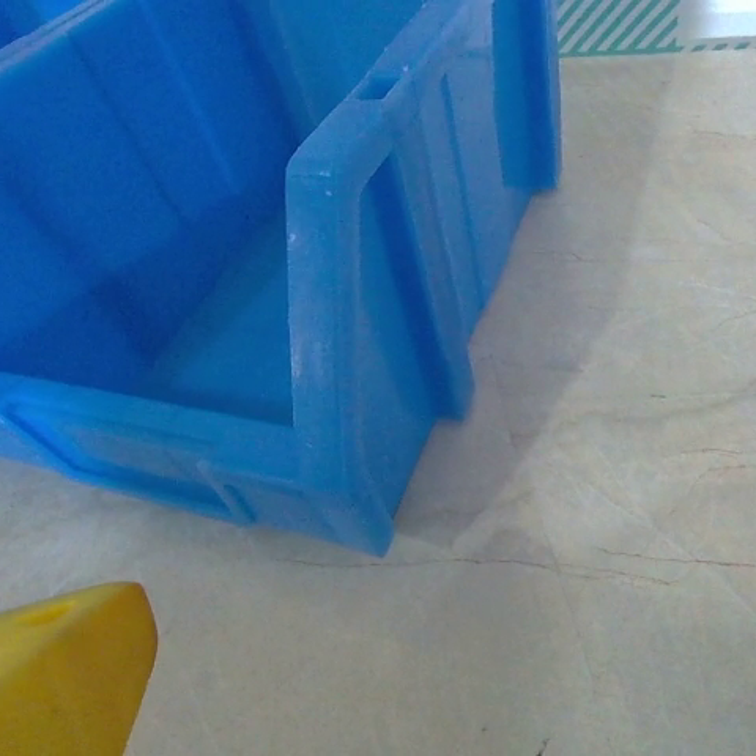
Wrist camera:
Along the gripper's pointing direction, would the blue bin at (x=238, y=213) lie beyond a 100 mm advance?
Answer: yes
Test item: indicate whether the blue bin at (x=238, y=213) is located left or right of the gripper.
Answer: left
